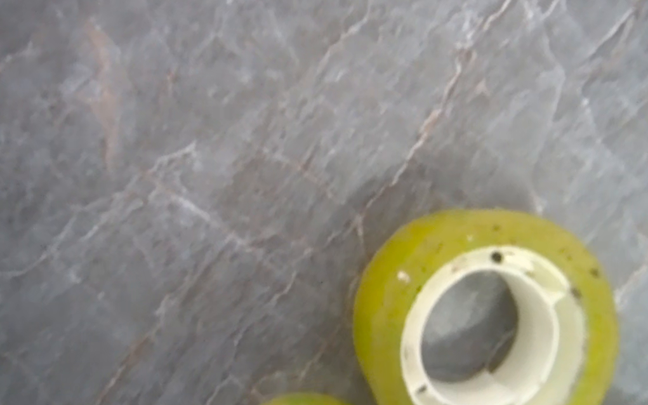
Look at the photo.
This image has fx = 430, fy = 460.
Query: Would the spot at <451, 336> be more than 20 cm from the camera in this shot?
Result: no
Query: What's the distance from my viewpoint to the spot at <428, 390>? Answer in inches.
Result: 3.2 in
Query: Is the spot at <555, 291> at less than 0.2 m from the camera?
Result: yes
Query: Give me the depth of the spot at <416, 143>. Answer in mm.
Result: 95 mm
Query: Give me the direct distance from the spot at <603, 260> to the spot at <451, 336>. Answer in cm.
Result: 3.8 cm
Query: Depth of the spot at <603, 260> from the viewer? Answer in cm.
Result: 10.0 cm
